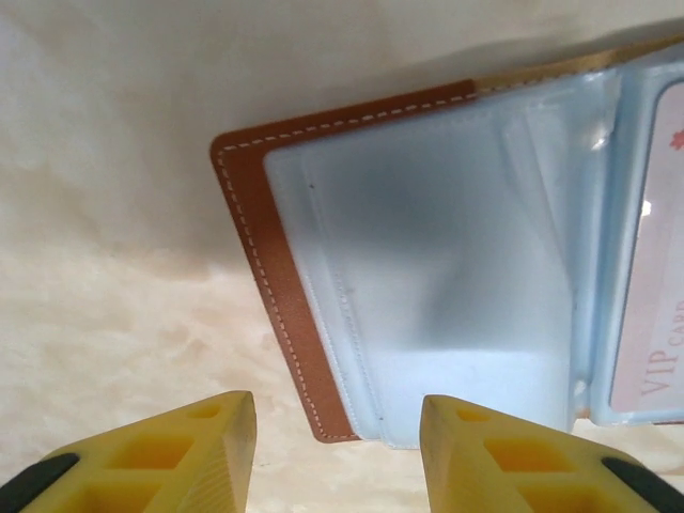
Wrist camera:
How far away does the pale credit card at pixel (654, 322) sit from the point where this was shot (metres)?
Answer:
0.098 m
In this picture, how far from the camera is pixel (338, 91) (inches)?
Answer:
3.6 in
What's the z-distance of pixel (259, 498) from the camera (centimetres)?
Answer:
18.4 cm
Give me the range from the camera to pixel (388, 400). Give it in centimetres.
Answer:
13.0 cm
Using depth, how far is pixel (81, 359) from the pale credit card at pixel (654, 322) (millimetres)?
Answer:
175 mm
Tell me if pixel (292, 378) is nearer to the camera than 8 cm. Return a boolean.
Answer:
false
